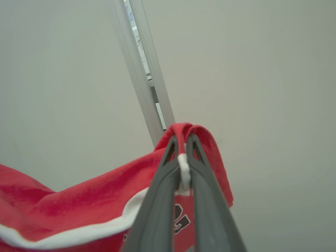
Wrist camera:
[INFO] the spot at pixel (x=105, y=166) depth estimate: 58.1 cm
[INFO] Euclidean distance the spot at pixel (x=322, y=36) to the spot at pixel (x=255, y=187): 36.1 cm
[INFO] depth gap the spot at pixel (x=255, y=187) vs the spot at pixel (x=308, y=52): 11.4 cm
[INFO] depth reading for the spot at pixel (x=237, y=203): 45.8 cm
[INFO] viewer distance to the spot at pixel (x=321, y=126): 34.1 cm
[INFO] excess range of the spot at pixel (x=71, y=96) relative to the spot at pixel (x=322, y=36): 23.6 cm
